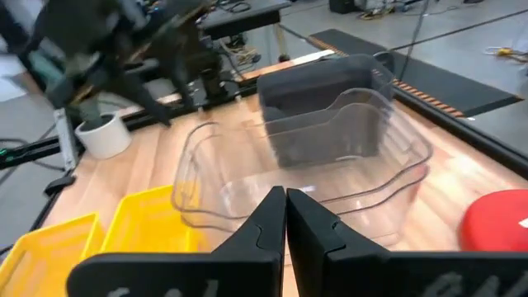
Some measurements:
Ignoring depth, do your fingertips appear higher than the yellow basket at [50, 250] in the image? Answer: Yes
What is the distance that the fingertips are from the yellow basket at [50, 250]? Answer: Roughly 44.7 centimetres
